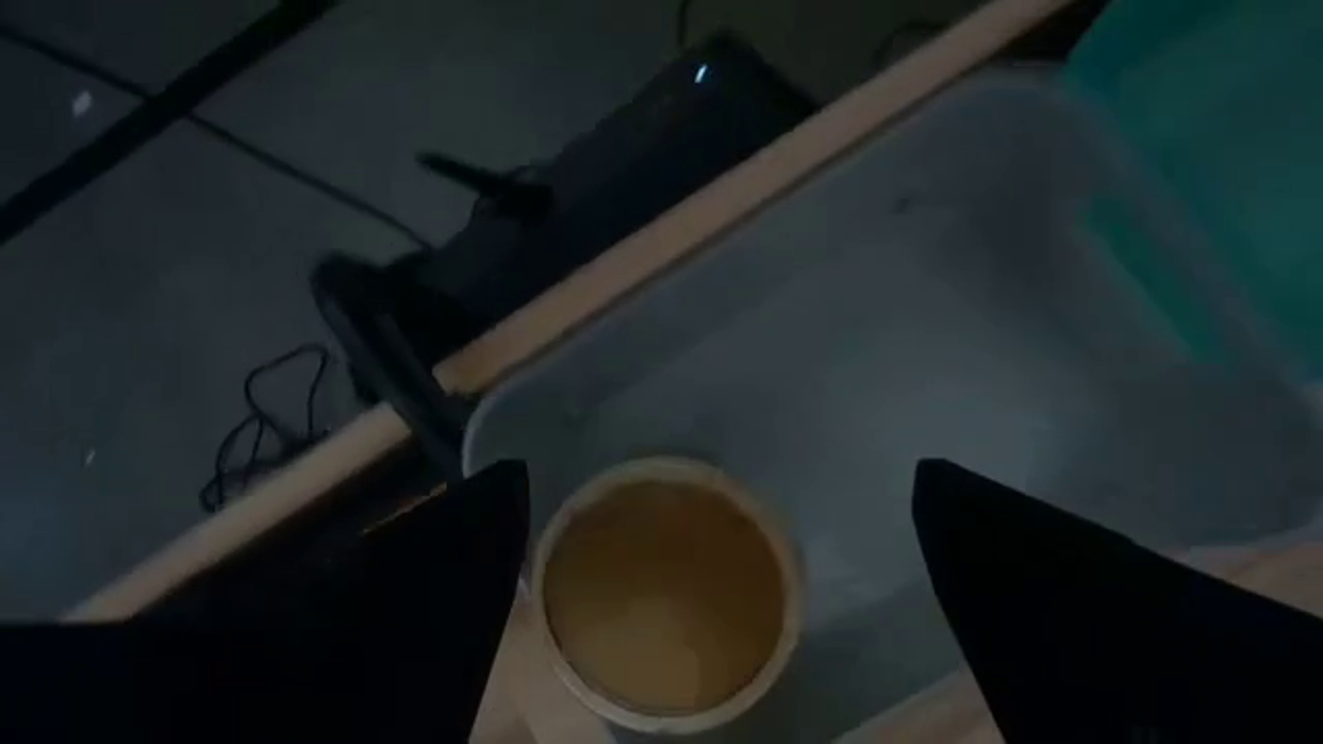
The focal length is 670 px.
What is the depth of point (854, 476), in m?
0.252
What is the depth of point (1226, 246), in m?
0.242
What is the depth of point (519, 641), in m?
0.266
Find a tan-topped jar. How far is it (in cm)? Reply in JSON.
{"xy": [666, 590], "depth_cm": 14.7}
